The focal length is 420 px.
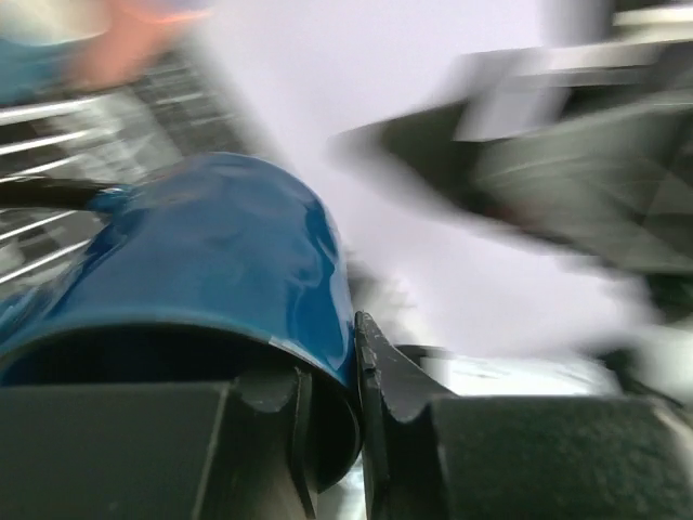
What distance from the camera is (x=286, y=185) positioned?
0.432 feet

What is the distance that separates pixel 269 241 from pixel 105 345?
2.47 inches

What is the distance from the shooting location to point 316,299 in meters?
0.10

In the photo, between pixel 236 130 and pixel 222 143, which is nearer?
pixel 222 143

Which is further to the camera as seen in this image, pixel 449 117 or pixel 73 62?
pixel 73 62

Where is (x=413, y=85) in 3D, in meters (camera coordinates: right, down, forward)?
(0.097, -0.268, 0.630)

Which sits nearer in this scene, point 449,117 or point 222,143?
point 449,117

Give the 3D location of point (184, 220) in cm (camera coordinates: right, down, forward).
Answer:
(-4.0, -1.1, 10.2)

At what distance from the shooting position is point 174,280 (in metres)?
0.09

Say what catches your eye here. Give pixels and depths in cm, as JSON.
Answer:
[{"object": "dark blue cup", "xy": [218, 249], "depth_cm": 9.5}]

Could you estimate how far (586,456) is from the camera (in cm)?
3.1

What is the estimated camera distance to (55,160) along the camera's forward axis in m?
0.39

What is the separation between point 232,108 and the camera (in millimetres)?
645

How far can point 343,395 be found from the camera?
0.10 meters

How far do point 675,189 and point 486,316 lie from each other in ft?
2.10

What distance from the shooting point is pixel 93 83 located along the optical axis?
461 millimetres

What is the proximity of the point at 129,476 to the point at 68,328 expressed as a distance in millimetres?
60

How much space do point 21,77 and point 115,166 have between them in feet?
0.35
